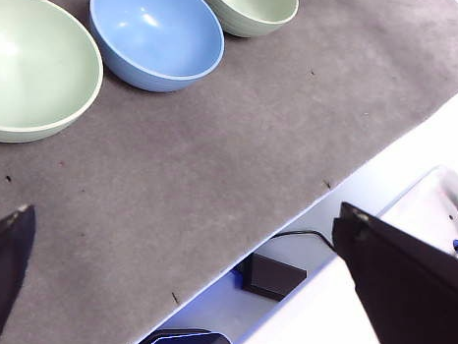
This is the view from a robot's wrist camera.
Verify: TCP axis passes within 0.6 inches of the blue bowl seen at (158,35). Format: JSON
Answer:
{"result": false}
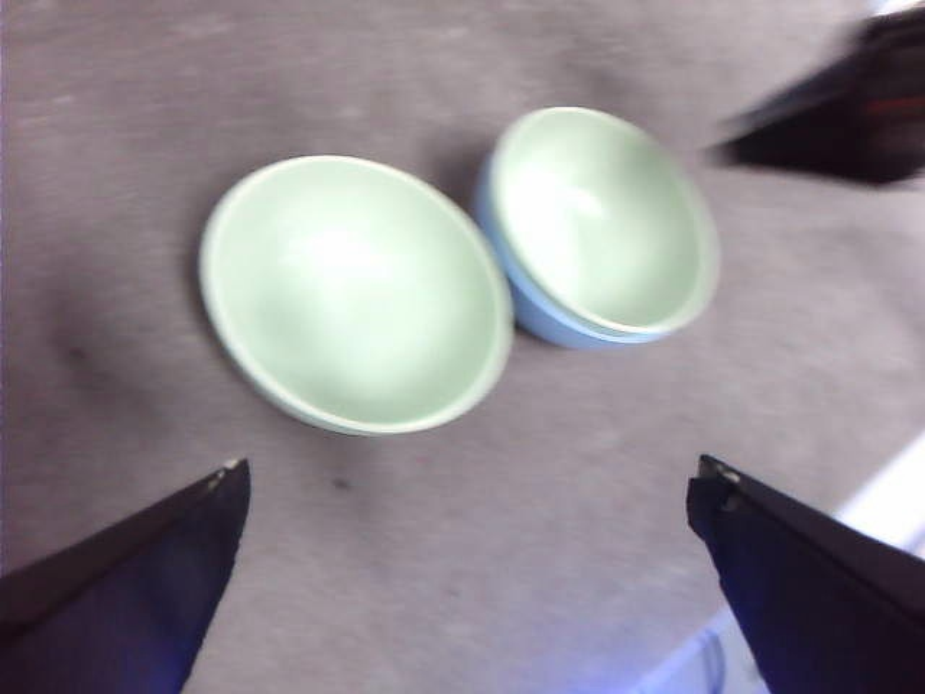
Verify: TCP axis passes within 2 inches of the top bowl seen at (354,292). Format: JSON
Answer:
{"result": false}
